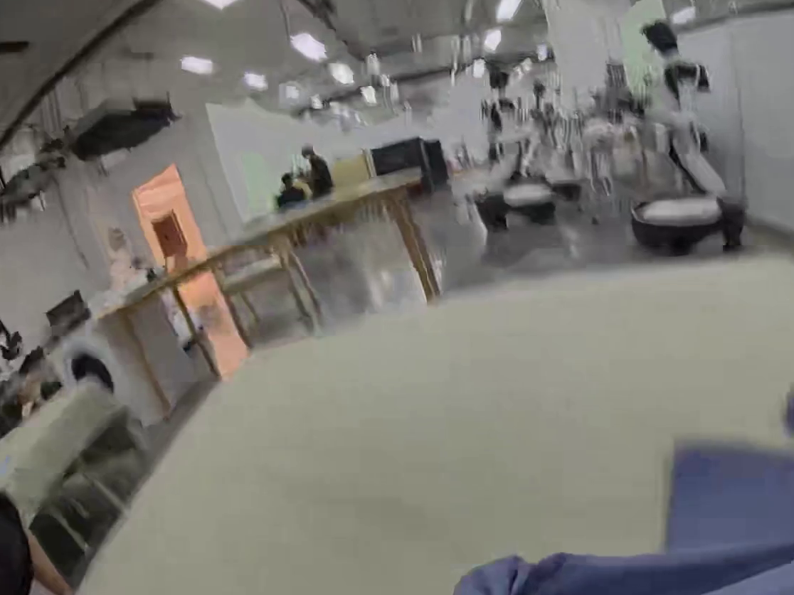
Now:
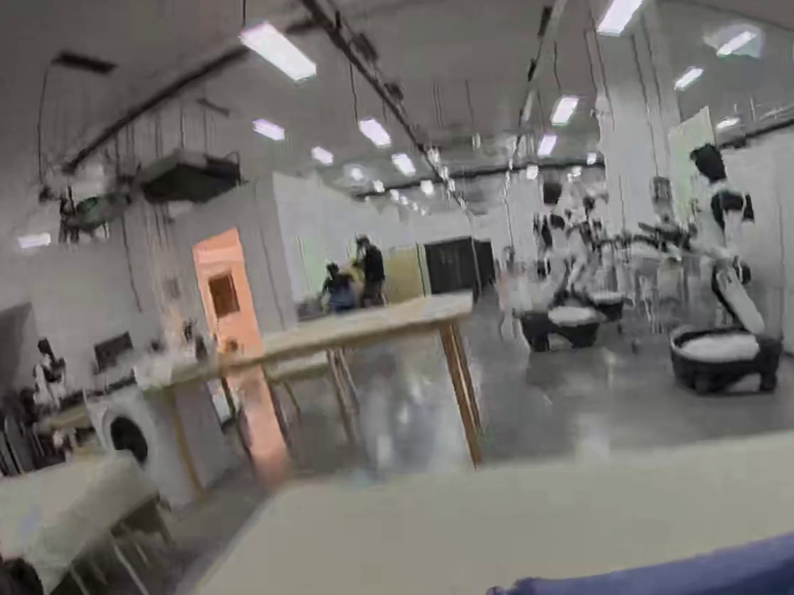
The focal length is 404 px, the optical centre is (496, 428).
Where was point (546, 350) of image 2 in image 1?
[503, 229]
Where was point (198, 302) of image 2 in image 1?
[144, 245]
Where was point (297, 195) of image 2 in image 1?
[233, 123]
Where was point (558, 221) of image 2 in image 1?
[507, 105]
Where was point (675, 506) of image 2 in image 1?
[637, 307]
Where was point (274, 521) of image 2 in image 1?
[236, 387]
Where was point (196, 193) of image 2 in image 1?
[129, 139]
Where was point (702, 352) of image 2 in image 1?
[663, 215]
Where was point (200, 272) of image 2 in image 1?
[143, 215]
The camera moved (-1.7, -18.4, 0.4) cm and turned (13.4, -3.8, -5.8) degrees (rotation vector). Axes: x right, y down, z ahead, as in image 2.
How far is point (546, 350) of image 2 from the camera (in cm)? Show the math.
Same point in image 1: (503, 229)
Lens distortion: too large to triangulate
Estimated depth ≈ 369.4 cm
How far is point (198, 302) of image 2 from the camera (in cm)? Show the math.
Same point in image 1: (144, 245)
Lens distortion: too large to triangulate
Estimated depth ≈ 588.9 cm
